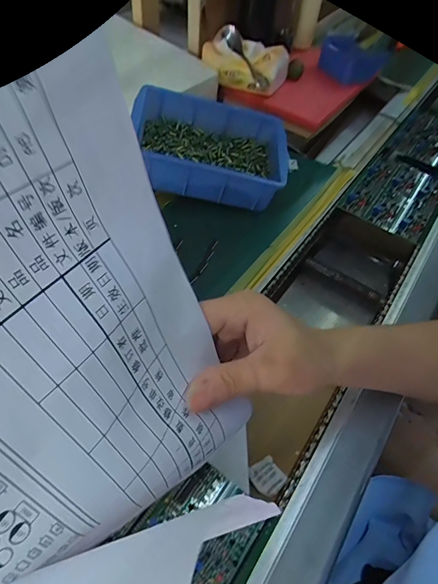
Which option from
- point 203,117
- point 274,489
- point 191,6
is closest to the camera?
point 274,489

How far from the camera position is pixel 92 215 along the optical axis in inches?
5.71

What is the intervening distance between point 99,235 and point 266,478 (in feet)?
1.160

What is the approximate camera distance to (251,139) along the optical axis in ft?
1.786

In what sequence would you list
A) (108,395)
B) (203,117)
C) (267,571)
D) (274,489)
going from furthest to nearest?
(203,117), (274,489), (267,571), (108,395)

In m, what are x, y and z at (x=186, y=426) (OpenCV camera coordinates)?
(-0.017, 0.071, 0.195)

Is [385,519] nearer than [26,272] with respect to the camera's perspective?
No

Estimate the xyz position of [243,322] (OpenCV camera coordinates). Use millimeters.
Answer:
(14, 18, 213)

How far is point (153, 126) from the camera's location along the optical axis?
511 millimetres

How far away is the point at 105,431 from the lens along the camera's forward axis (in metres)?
0.152

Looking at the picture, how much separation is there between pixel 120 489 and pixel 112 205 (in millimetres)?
123

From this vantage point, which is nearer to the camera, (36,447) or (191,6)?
(36,447)

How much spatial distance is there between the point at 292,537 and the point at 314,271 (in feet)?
1.214

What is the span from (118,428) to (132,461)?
0.020 m

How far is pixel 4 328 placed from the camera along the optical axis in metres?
0.124

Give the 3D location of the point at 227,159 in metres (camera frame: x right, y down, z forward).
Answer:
(0.012, -0.186, 0.522)

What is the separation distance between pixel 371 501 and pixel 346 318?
0.808 ft

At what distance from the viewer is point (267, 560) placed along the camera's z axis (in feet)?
0.910

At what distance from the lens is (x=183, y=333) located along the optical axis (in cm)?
19.7

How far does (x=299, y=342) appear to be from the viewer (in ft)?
0.711

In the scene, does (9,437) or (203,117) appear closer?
(9,437)

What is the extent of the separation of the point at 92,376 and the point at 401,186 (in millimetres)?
585

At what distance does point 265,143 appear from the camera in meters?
0.544
